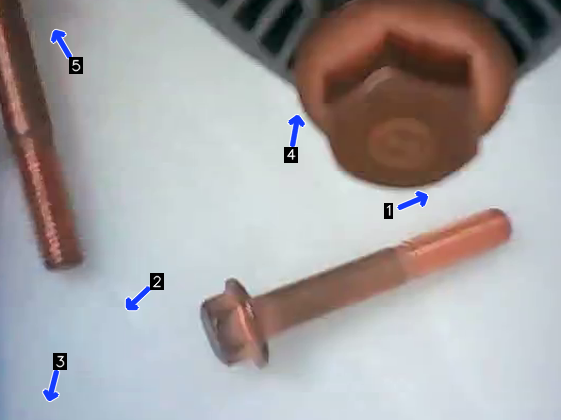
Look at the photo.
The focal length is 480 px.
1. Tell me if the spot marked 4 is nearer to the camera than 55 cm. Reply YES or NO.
YES
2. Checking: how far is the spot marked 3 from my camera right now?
approximately 25.7 cm
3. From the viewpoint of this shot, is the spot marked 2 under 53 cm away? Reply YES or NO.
YES
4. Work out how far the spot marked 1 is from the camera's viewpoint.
approximately 24.2 cm
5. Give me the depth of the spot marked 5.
approximately 23.7 cm
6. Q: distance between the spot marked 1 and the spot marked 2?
approximately 16.8 cm
